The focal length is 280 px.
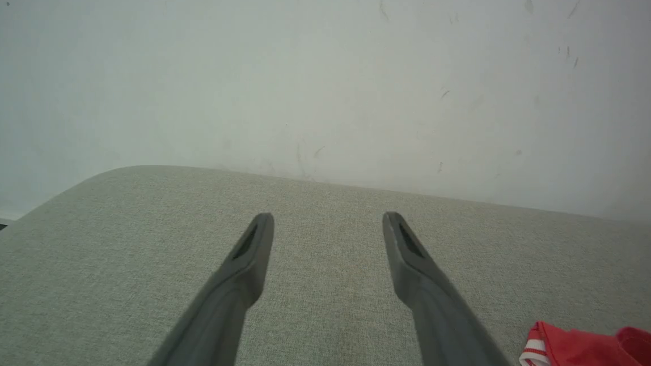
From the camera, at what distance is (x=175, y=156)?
0.594 metres

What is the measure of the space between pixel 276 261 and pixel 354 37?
0.348 m

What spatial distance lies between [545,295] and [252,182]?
0.354 m

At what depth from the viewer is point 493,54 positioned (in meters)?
0.399

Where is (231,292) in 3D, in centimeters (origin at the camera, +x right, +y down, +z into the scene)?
(-2.3, 2.7, 6.9)

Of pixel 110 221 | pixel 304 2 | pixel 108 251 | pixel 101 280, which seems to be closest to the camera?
pixel 101 280

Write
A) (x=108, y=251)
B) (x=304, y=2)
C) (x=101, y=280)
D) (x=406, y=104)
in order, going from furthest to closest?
(x=406, y=104)
(x=304, y=2)
(x=108, y=251)
(x=101, y=280)

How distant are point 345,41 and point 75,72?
0.511m

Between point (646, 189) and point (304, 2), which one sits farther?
point (646, 189)

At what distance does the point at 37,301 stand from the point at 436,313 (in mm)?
290

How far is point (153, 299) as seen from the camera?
209mm

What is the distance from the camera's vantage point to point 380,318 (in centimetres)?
20.3

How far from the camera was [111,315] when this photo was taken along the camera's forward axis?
199mm

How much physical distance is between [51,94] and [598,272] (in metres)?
0.915

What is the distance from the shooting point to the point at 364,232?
0.295 metres

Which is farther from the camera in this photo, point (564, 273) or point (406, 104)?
point (406, 104)

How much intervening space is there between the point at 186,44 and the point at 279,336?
0.478m

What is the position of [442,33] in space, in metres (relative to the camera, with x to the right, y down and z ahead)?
(0.171, -0.221, 0.395)

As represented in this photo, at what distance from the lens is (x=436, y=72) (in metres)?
0.425

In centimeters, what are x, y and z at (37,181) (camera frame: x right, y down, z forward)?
(-73.5, -0.5, 70.7)

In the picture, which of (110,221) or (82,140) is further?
(82,140)

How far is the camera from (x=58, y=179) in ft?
2.256

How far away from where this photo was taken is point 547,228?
1.060 ft
